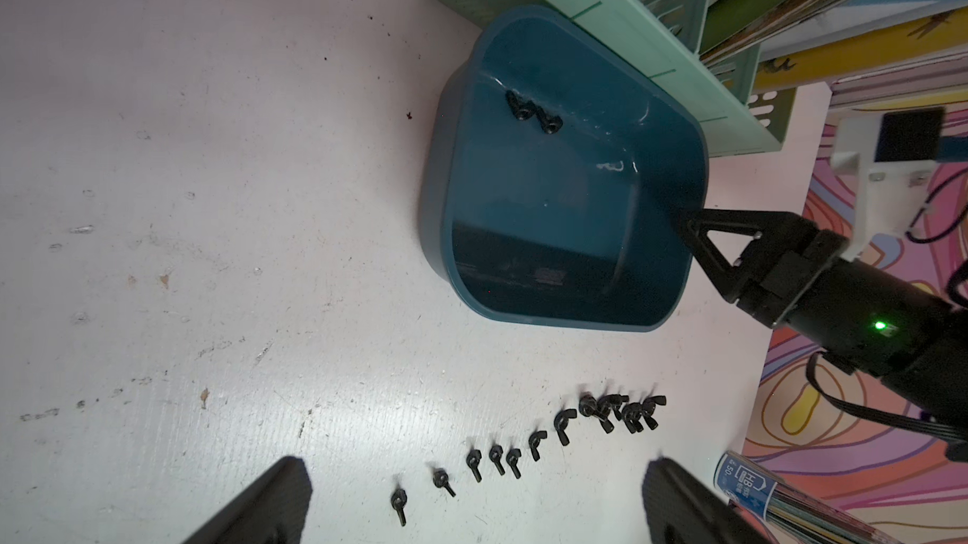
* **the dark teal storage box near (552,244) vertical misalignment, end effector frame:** down by 24mm
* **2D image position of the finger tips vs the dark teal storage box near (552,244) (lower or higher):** lower
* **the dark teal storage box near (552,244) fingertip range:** 228mm
